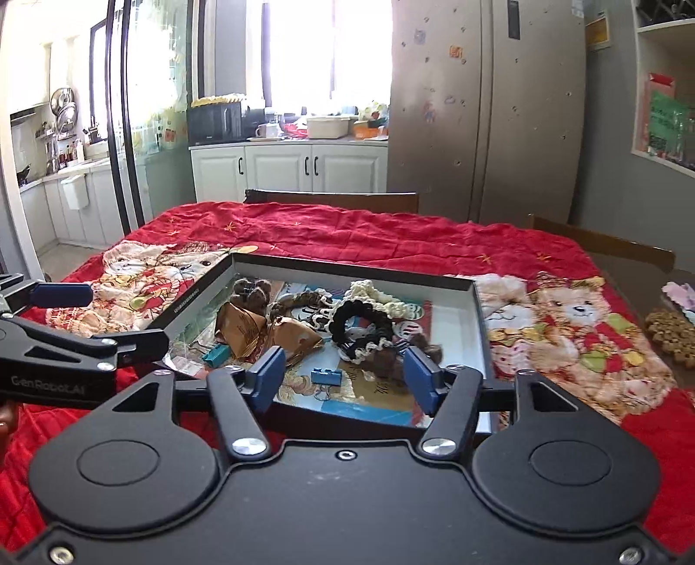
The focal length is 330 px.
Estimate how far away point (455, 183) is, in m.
1.338
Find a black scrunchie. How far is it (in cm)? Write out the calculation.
Position in the image: (351, 308)
Edge pixels: (332, 339), (385, 312)
Size in the image = √((385 − 332)² + (339 − 312)²) = 59 px
Physical size ≈ 5.7 cm
Depth = focal length × physical size / size in the image = 330 × 5.7 / 59 = 31.9 cm
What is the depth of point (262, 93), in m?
2.075
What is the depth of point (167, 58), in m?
1.615
